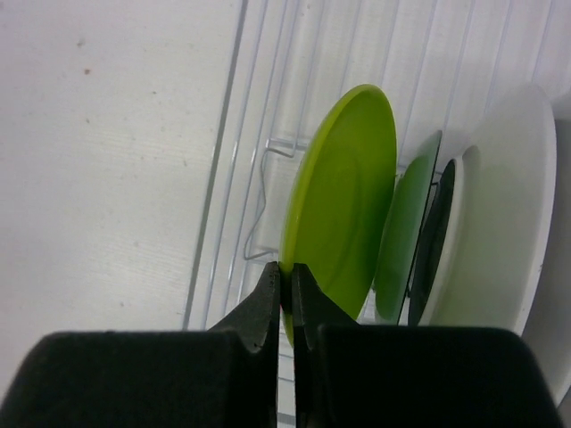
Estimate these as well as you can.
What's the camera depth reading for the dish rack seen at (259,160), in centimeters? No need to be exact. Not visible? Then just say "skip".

Maybe 32 cm.

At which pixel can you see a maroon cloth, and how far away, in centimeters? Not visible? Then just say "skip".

skip

